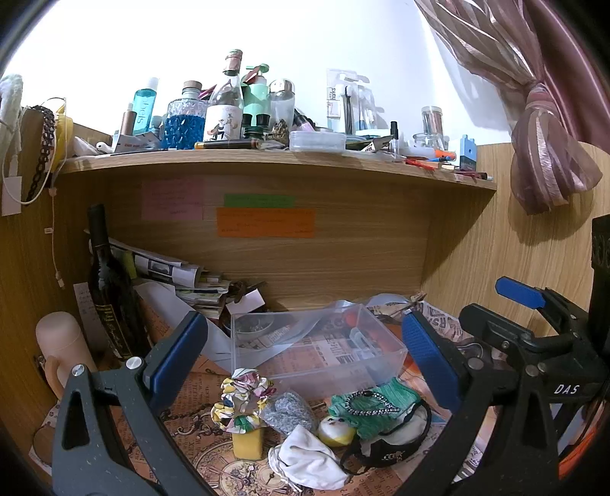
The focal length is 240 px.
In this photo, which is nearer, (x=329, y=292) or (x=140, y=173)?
(x=140, y=173)

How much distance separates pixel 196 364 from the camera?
30.4 cm

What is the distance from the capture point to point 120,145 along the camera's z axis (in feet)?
0.708

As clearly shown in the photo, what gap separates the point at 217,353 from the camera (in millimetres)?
370

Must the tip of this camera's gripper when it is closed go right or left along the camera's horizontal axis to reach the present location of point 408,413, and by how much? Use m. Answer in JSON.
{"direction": "right", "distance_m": 0.137}

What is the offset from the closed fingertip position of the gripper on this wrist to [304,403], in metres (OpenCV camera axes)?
(0.000, 0.157, 0.111)

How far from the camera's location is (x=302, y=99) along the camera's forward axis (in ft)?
1.489

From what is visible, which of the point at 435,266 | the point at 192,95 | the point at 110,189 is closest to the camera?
the point at 192,95

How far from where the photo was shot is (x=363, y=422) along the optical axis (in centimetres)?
20.8

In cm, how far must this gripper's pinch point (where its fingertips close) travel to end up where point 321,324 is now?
34.4

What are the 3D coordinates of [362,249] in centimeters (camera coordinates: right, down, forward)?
(13.6, 0.7, 54.2)

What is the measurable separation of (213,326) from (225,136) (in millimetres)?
309

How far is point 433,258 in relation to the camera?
0.548 m

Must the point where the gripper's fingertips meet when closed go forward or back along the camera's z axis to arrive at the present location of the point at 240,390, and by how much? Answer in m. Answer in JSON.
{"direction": "forward", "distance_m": 0.086}

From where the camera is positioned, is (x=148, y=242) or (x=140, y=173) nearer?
(x=140, y=173)

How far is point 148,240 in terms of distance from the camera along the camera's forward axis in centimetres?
42.8

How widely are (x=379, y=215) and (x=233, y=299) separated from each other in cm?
37.6

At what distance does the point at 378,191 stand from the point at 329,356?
375 millimetres

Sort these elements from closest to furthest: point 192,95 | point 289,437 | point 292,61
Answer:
point 289,437 < point 192,95 < point 292,61

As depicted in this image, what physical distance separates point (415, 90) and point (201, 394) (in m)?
0.838

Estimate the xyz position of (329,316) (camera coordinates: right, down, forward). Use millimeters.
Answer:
(49, 138, 445)

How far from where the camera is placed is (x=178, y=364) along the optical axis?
73 mm

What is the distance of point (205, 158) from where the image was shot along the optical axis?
235 mm

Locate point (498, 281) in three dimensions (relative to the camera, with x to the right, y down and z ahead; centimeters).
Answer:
(19.3, 3.5, 17.2)

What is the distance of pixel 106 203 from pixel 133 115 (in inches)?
9.51

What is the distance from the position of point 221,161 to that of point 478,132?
56.3 cm

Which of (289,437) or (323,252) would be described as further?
(323,252)
